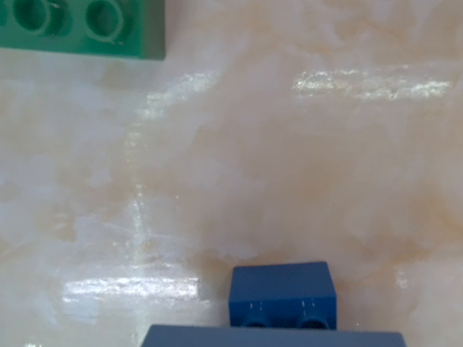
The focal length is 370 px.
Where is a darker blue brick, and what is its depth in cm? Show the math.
Position in the image: (282, 294)
Endpoints: (229, 295), (336, 295)
Apparent span = 336 - 229 = 107 px
Physical span ≈ 3.1 cm
Depth = focal length × physical span / apparent span = 370 × 3.1 / 107 = 10.7 cm
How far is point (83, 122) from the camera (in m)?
0.115
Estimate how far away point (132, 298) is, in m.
0.129
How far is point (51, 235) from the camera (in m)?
0.123
